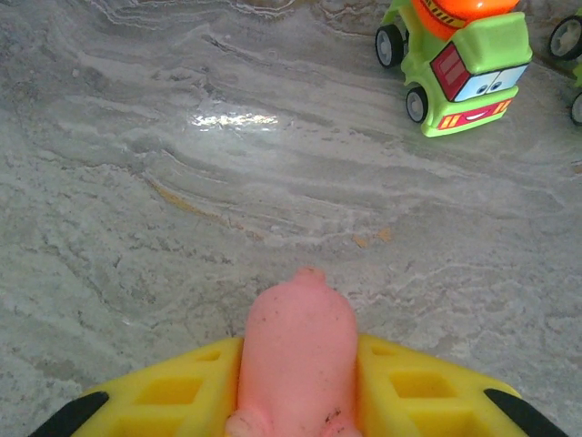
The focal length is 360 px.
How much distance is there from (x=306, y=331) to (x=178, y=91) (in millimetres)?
90

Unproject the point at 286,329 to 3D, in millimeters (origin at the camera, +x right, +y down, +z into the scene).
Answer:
(-1, 23, 75)

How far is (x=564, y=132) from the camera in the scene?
0.377 feet

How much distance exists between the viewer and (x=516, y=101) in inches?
4.64

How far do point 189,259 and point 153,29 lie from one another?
0.084 metres

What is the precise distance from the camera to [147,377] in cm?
7.0

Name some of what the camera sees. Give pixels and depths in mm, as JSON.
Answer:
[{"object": "pink toy", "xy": [296, 341], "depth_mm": 74}, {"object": "orange-topped car", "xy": [459, 59], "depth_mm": 91}]

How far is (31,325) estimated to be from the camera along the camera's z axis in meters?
0.100

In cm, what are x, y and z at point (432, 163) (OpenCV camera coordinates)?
(4.4, -1.8, 11.2)

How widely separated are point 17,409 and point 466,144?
0.152 meters

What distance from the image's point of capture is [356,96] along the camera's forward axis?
4.65 inches

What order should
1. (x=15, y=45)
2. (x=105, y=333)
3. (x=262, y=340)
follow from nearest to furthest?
(x=262, y=340) < (x=105, y=333) < (x=15, y=45)

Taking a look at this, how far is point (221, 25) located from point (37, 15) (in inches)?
2.59

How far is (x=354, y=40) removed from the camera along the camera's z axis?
0.405ft

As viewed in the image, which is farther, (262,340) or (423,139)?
(423,139)

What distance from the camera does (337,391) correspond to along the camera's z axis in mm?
72

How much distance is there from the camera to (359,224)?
108 mm

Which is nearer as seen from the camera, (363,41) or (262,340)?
(262,340)
